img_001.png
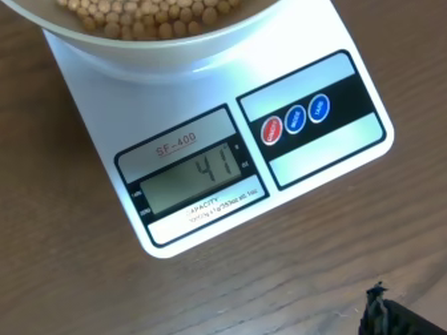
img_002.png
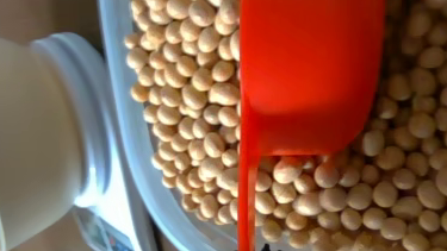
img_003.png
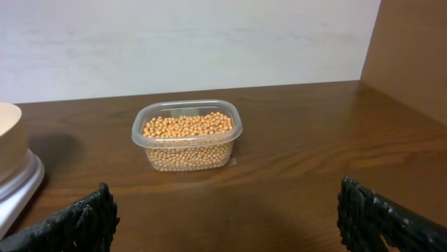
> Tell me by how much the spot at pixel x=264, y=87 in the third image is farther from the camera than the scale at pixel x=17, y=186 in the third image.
Along the viewing axis, the spot at pixel x=264, y=87 in the third image lies beyond the scale at pixel x=17, y=186 in the third image by 352 mm.
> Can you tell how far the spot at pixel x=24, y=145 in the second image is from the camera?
From the lens, the spot at pixel x=24, y=145 in the second image is about 247 mm away.
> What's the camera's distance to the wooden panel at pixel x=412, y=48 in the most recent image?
Looking through the camera, the wooden panel at pixel x=412, y=48 in the most recent image is about 528 mm away.
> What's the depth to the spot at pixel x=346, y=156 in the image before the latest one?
The distance from the camera to the spot at pixel x=346, y=156 in the image before the latest one is 101 mm.
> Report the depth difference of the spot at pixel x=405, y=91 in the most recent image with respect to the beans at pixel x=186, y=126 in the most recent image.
With the beans at pixel x=186, y=126 in the most recent image set to zero depth, the spot at pixel x=405, y=91 in the most recent image sits at 188 mm.
